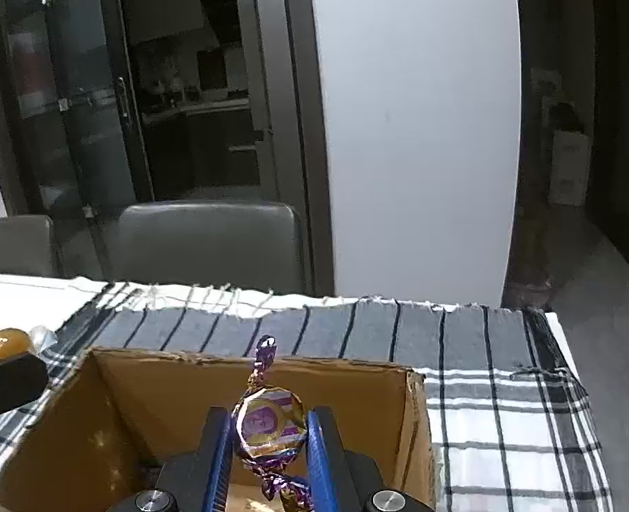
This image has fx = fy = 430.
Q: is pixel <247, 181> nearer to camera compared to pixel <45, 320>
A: no
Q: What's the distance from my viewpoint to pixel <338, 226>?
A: approximately 1.41 m
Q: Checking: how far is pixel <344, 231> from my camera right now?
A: approximately 1.41 m
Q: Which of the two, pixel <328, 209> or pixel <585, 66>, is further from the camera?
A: pixel <585, 66>
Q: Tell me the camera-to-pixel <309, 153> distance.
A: approximately 1.32 m
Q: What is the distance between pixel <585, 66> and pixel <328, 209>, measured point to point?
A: approximately 2.70 m
